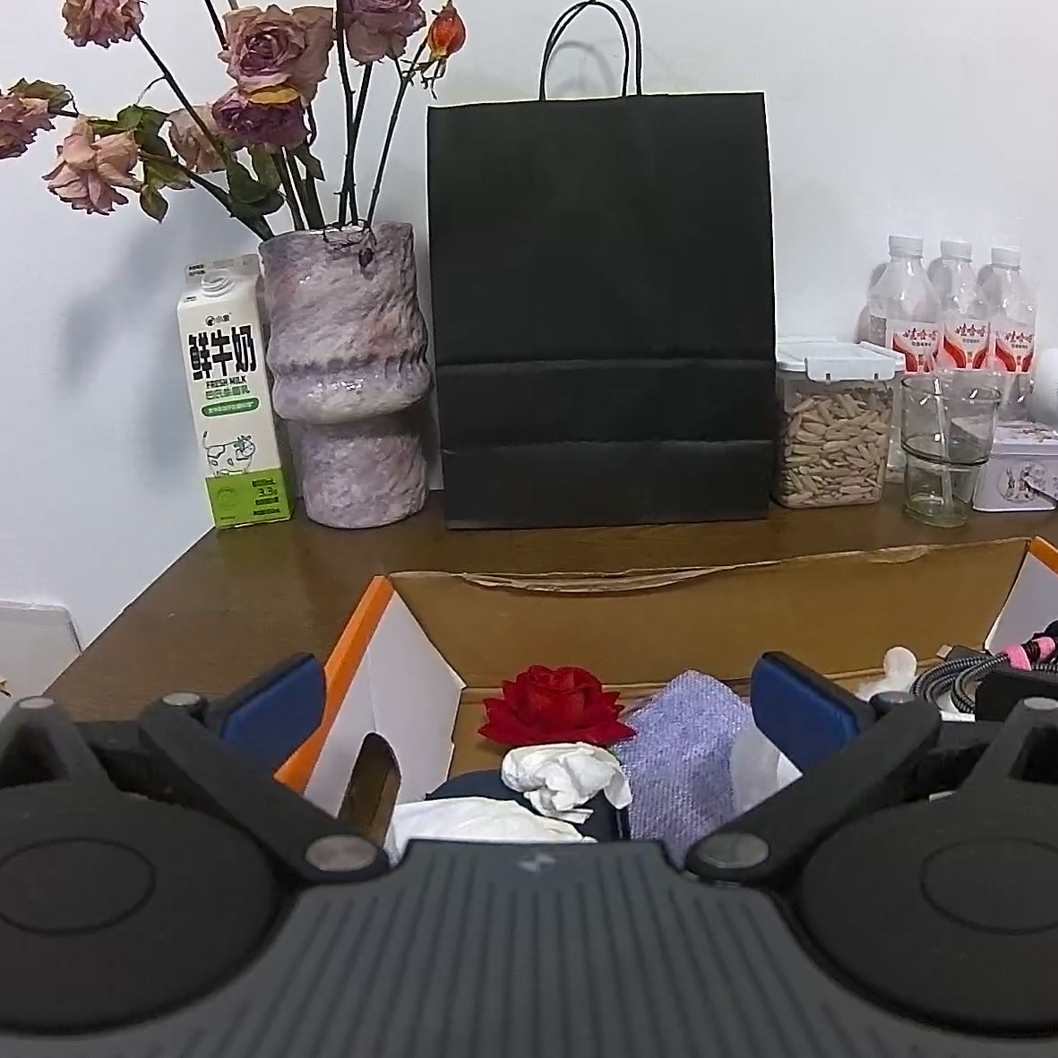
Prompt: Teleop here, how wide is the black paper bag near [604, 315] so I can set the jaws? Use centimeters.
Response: 25.7 centimeters

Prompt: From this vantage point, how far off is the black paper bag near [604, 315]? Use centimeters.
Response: 48.1 centimeters

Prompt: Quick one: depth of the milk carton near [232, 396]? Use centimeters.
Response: 52.5 centimeters

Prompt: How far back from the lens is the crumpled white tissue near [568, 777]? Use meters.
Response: 0.189 meters

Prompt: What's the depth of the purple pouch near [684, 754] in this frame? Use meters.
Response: 0.260 meters

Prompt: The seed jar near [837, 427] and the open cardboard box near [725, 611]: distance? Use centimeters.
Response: 27.3 centimeters

